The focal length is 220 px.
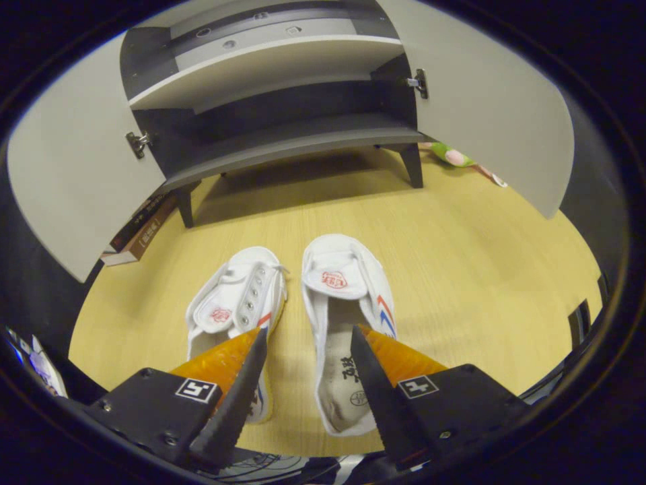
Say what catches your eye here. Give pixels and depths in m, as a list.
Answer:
- grey shoe cabinet (272,145): 0.308 m

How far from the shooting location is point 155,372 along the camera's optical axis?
2.22 inches

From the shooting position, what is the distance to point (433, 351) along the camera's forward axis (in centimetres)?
16.7

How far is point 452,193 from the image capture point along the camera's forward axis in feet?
1.130

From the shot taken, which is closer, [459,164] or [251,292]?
[251,292]

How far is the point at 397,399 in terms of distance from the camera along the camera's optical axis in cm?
6.2

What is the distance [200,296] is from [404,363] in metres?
0.171

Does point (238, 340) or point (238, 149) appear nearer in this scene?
point (238, 340)

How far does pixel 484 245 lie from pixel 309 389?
0.304m

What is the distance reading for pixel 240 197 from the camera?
435mm

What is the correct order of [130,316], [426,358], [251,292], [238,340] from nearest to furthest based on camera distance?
[426,358] → [238,340] → [251,292] → [130,316]

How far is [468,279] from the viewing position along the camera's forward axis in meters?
0.218

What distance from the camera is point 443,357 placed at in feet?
0.524

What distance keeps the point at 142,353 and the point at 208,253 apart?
219mm

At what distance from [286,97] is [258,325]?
572 millimetres

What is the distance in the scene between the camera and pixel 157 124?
255 mm

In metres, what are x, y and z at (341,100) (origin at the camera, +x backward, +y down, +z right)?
(-0.438, -0.413, 0.060)

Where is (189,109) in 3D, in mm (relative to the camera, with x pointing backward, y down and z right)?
(-375, -404, -335)
